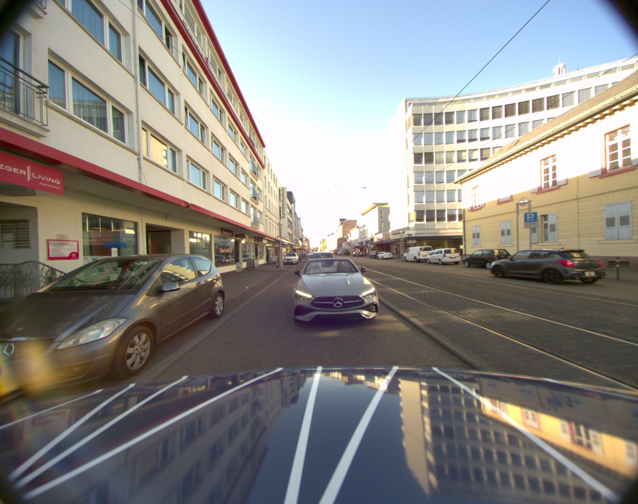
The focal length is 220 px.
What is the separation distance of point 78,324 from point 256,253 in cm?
2409

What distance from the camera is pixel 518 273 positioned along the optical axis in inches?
407

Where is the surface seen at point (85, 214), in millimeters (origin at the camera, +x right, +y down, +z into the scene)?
(-6679, -1123, 6360)

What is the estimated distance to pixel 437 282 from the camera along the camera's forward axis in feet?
35.6

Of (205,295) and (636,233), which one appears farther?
(636,233)

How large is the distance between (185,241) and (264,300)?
6160 mm

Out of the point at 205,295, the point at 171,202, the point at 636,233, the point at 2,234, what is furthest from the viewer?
the point at 636,233

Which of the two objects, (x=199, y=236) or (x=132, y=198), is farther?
(x=199, y=236)

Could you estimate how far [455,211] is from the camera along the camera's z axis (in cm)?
3714

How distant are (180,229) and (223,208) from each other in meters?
5.55

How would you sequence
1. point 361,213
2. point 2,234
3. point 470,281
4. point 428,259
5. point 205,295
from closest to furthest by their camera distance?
point 205,295 < point 2,234 < point 470,281 < point 428,259 < point 361,213

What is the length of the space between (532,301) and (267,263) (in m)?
26.9

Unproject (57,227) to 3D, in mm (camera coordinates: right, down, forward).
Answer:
(-6653, -692, 5672)

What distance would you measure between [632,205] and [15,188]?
22837 millimetres

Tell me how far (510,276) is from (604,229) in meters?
7.62

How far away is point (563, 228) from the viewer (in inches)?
588

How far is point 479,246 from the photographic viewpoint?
22.5m

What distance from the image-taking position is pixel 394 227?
45992mm

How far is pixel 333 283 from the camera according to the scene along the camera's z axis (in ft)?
16.9

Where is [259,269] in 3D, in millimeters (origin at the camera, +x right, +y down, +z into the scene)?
(-6250, 1501, 23055)

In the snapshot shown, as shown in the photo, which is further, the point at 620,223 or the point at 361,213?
the point at 361,213

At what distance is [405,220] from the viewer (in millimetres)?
40550

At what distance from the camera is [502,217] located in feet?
64.8
